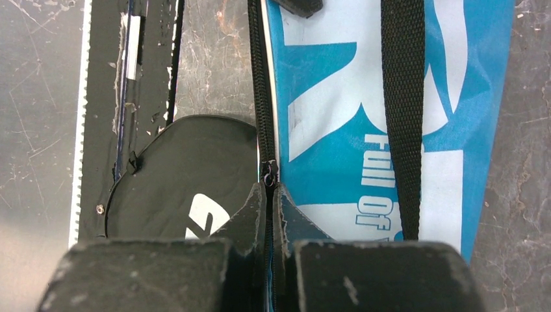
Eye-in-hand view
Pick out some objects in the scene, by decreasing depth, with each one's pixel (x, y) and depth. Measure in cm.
1. black plastic strip: [100, 140]; 32.7 cm
2. black plastic strip: [156, 92]; 30.7 cm
3. black pouch: [189, 181]; 26.5 cm
4. blue and white bag: [332, 138]; 15.5 cm
5. black plastic strip: [403, 32]; 13.7 cm

